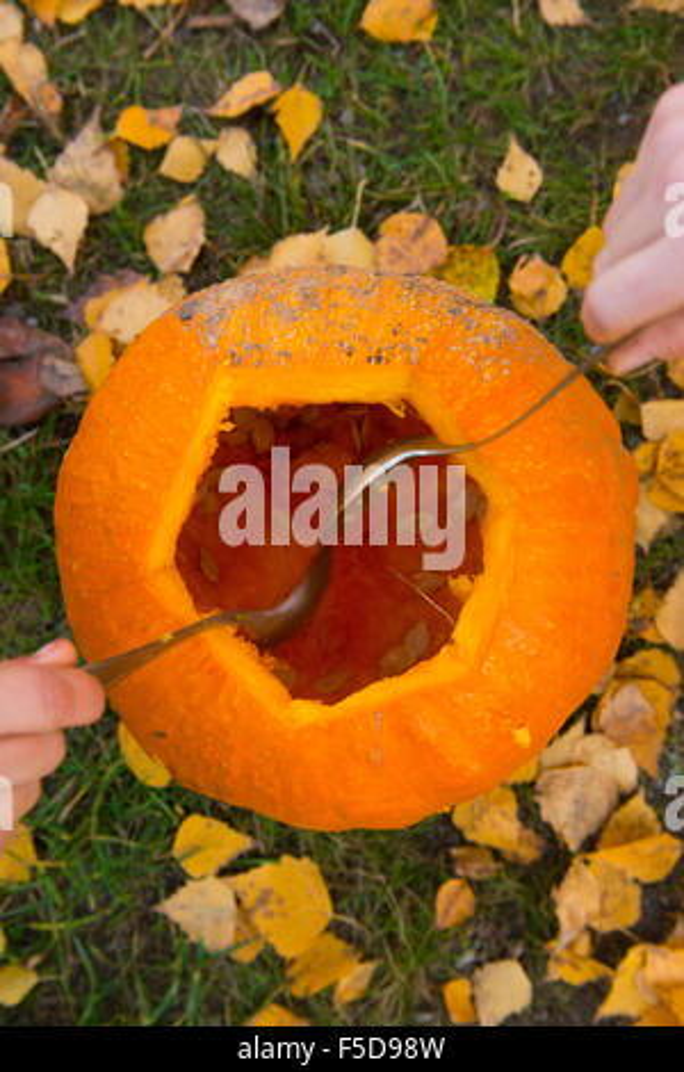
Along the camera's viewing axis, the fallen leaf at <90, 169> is 88.6 cm out.
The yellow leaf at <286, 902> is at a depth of 86.4 cm.
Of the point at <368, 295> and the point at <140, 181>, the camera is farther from the point at <140, 181>.
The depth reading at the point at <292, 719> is 66.9 cm.
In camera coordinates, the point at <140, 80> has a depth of 89.4 cm.
